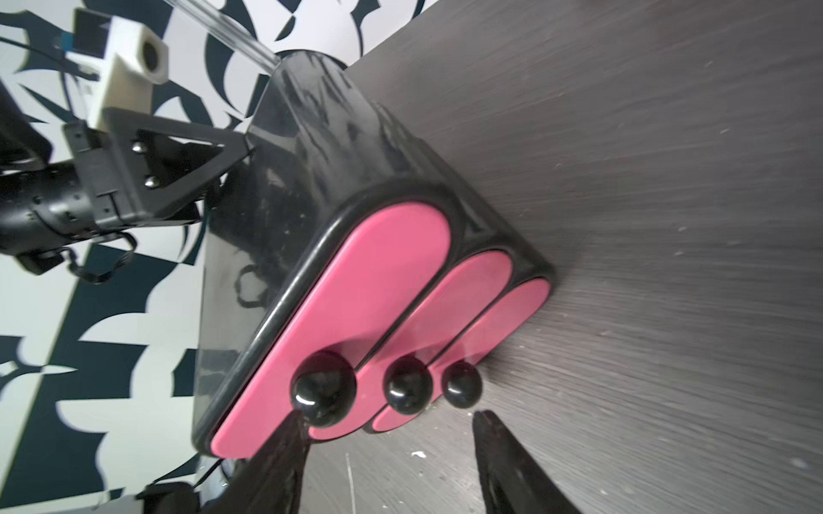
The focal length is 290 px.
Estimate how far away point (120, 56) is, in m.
0.20
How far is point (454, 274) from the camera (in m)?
0.14
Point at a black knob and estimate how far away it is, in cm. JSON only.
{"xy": [324, 382], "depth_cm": 12.4}
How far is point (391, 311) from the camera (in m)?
0.14
